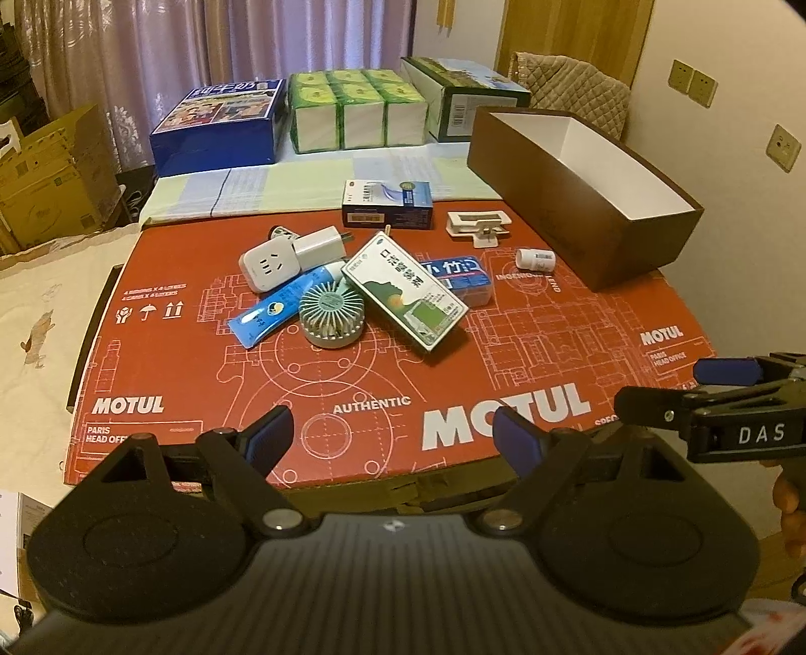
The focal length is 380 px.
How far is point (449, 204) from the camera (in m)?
0.55
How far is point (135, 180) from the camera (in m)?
1.36
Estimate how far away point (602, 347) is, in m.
0.38
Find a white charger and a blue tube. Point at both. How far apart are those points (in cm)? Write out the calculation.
White charger: at (272, 262), depth ≈ 38.6 cm
Blue tube: at (278, 308), depth ≈ 38.1 cm
Offset in the image plane ≈ 5.0 cm
Depth offset = 38.6 - 38.1 = 0.5 cm
Total distance = √(offset in the image plane² + depth offset²) = √(5.0² + 0.5²) = 5.0 cm
